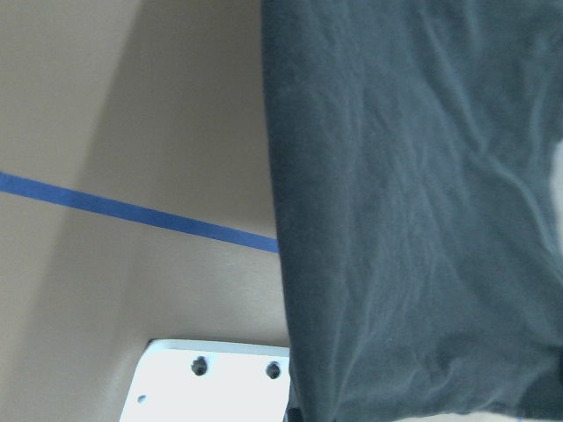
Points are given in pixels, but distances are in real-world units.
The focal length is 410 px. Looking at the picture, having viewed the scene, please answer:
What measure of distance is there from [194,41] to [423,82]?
154mm

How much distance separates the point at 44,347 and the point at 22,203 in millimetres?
88

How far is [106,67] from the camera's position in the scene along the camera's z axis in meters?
0.22

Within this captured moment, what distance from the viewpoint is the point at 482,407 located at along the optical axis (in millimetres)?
319

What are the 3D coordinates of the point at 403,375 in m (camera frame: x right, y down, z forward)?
(0.083, 0.111, 0.278)

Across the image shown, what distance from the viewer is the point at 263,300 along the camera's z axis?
0.29m

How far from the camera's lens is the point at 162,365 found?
0.26 m

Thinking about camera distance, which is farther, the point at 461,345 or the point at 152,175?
the point at 461,345

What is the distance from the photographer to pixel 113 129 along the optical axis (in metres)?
0.23

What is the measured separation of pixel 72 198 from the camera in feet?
0.74

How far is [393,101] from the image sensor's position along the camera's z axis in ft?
0.86

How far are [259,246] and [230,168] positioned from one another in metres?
0.06

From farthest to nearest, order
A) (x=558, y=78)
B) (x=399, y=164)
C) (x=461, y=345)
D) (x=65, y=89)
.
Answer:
1. (x=558, y=78)
2. (x=461, y=345)
3. (x=399, y=164)
4. (x=65, y=89)

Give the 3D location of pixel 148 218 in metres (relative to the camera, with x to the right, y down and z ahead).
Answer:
(-0.080, 0.003, 0.245)

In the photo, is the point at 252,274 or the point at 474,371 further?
the point at 474,371

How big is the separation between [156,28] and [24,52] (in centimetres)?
6.6

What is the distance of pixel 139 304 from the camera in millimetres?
258

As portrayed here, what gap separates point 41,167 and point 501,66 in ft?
1.07

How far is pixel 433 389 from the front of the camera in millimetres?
296

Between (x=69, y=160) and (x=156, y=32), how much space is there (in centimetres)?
8.4

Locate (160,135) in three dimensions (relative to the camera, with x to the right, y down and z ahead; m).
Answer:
(-0.070, -0.045, 0.237)

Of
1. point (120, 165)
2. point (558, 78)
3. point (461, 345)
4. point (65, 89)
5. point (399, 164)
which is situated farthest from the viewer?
point (558, 78)

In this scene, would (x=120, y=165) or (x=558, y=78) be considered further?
(x=558, y=78)
